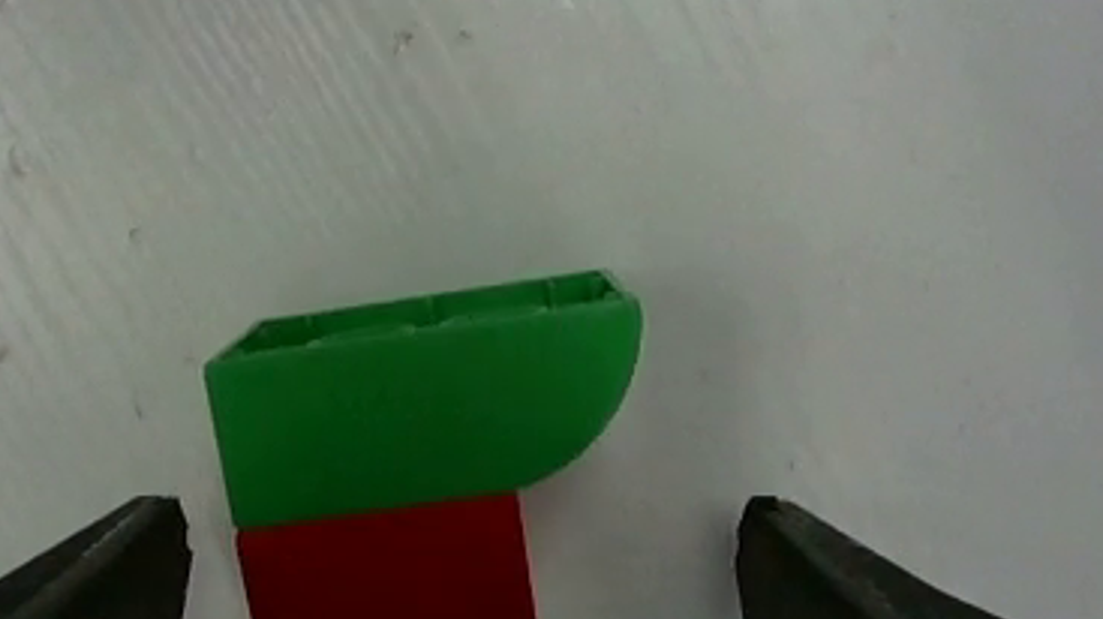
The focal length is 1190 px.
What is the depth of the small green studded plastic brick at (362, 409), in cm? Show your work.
Real span ≈ 4.5 cm
Endpoints: (216, 432), (632, 369)
Span in pixels = √((632 - 216)² + (432 - 369)²) = 421 px
Distance = focal length · real span / span in pixels = 1190 · 4.5 / 421 = 12.7 cm
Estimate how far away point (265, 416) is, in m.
0.127
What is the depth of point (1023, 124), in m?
0.151
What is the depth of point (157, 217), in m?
0.154
